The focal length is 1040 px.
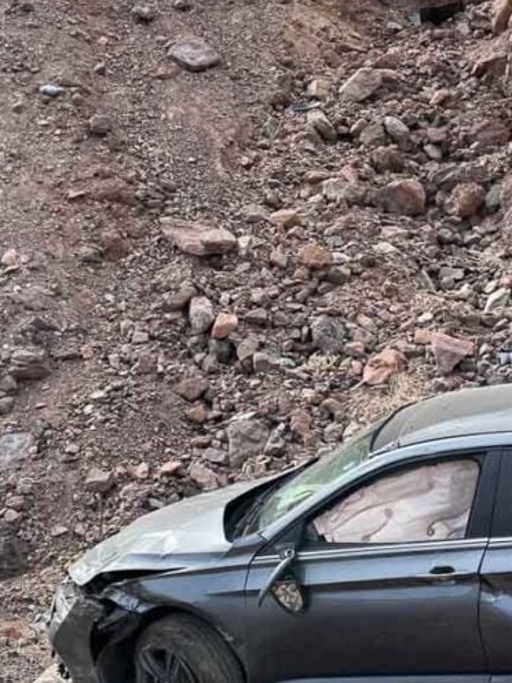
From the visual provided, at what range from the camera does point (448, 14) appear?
15035 mm

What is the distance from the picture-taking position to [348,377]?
8873mm

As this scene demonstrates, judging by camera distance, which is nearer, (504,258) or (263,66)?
(504,258)

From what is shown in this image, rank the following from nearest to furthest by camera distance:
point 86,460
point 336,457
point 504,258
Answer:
point 336,457 < point 86,460 < point 504,258

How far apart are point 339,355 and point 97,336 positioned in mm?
2336

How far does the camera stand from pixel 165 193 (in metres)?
11.6

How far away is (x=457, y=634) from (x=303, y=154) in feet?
27.2

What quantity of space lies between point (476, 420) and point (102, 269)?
6462 millimetres

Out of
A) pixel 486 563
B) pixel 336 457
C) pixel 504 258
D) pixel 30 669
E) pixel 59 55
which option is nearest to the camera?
pixel 486 563

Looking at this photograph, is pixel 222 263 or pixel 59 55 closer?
pixel 222 263

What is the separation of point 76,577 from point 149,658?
1.95ft

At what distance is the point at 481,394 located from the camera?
5338 mm

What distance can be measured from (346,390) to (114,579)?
388 centimetres

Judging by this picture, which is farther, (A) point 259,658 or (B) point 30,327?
(B) point 30,327

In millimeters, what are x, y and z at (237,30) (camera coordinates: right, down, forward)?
(-256, -4284, 14371)

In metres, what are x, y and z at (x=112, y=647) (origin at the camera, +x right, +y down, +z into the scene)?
(-0.72, 1.54, 5.28)

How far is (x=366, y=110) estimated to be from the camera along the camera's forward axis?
12.7 metres

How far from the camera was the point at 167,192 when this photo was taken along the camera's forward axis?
38.1 ft

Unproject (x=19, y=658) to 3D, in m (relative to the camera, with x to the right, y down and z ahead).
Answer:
(-1.50, 2.02, 6.68)

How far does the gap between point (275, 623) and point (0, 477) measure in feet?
14.3

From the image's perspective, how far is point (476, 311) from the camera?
9.63m

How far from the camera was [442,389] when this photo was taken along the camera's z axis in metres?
8.46

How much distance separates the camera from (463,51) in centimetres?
1369
